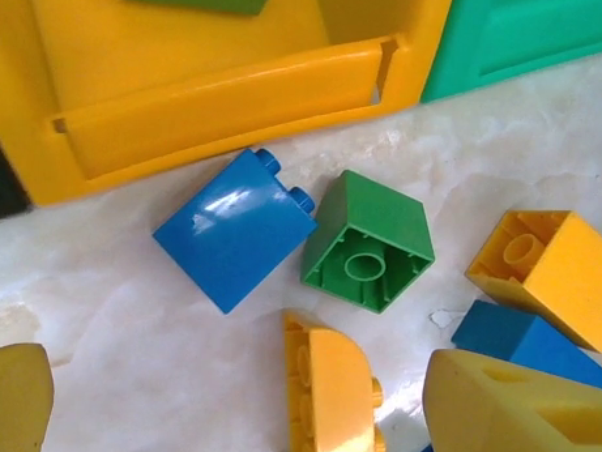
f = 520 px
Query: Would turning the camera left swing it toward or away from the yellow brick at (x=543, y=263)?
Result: Away from
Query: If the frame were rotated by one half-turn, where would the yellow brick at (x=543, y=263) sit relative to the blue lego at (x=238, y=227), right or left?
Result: Left
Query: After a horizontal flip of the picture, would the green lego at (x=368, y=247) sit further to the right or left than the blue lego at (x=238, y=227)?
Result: Left
